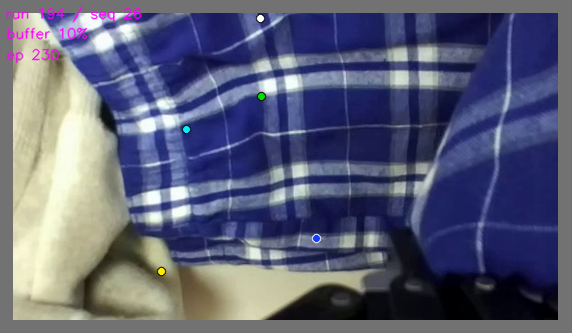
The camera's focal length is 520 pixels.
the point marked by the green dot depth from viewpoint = 11.3 in.
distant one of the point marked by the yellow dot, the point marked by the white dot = The point marked by the yellow dot.
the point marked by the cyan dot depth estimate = 11.2 in.
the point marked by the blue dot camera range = 12.2 in.
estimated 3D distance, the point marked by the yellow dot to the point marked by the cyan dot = 4.0 in.
